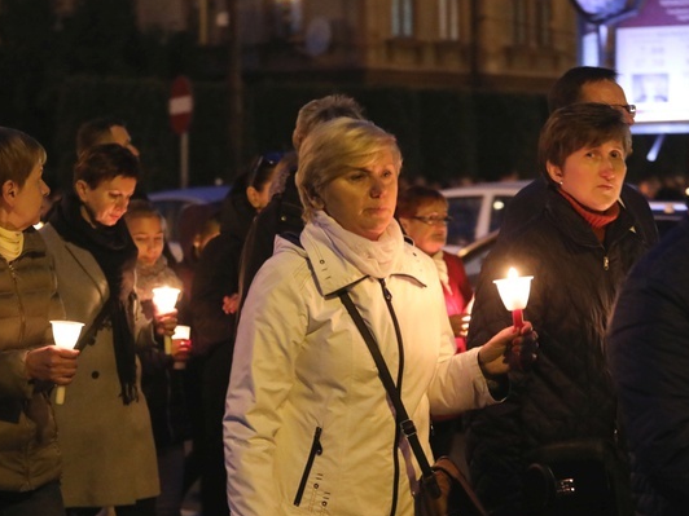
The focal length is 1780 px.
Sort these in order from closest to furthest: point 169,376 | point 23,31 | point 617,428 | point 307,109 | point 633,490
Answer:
1. point 633,490
2. point 617,428
3. point 307,109
4. point 169,376
5. point 23,31

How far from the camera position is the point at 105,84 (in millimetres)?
37318

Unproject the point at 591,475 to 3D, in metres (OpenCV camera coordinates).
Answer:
(0.73, 0.64, 5.24)

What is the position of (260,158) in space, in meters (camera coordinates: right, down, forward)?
(-0.37, -0.44, 7.80)

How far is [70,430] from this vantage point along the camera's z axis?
673 centimetres

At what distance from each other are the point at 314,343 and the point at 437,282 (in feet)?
1.54

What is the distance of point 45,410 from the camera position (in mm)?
5848

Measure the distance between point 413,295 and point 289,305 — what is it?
0.37 metres

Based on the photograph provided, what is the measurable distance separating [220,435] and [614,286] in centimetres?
254

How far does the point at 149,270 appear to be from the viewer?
7.87 meters

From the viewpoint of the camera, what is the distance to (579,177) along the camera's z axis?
5.53 metres

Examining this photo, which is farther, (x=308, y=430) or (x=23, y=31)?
(x=23, y=31)

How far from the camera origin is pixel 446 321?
5150 mm

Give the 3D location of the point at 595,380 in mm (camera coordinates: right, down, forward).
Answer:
(747, 367, 5322)

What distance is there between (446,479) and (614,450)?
75cm

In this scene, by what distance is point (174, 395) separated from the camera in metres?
8.10

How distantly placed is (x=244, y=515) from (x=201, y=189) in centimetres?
1516

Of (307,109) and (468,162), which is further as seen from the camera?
(468,162)

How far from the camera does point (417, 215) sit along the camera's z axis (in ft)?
28.1

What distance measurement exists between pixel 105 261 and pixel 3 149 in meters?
1.12

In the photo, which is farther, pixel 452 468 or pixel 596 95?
pixel 596 95

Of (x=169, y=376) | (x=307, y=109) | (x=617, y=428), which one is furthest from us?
(x=169, y=376)

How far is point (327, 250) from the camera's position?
192 inches
